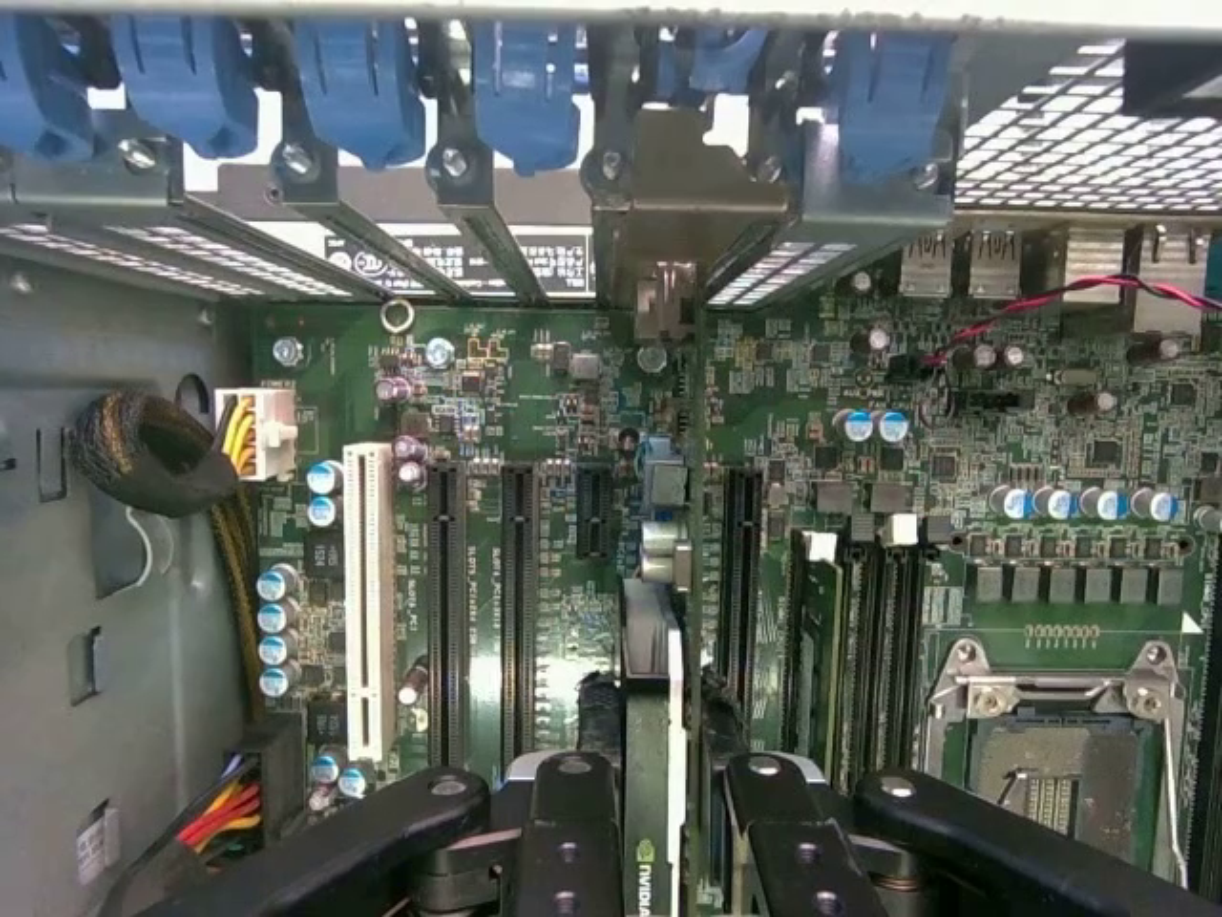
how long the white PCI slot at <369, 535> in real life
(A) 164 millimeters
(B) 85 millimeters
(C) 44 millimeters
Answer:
(B) 85 millimeters
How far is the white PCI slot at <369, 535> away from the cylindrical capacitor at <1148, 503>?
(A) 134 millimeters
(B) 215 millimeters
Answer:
(B) 215 millimeters
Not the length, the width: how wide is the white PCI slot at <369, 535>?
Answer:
12 millimeters
